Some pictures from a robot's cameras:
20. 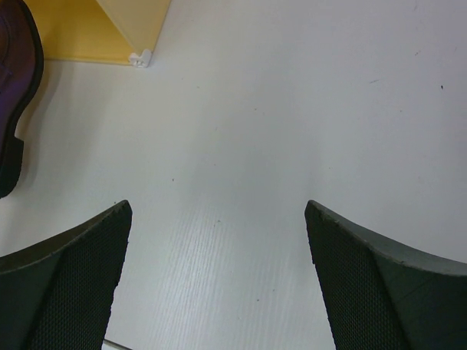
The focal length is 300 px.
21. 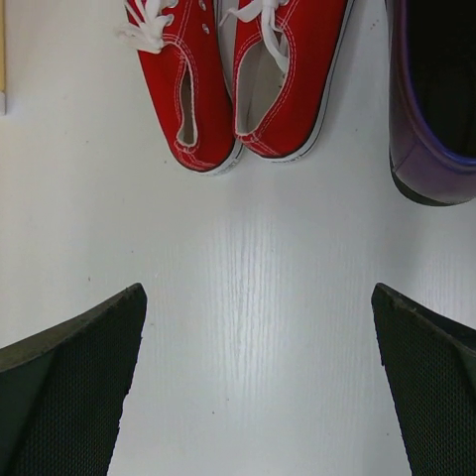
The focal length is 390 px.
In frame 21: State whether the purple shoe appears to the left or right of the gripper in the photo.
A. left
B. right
B
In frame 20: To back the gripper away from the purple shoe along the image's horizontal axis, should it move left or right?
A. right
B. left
A
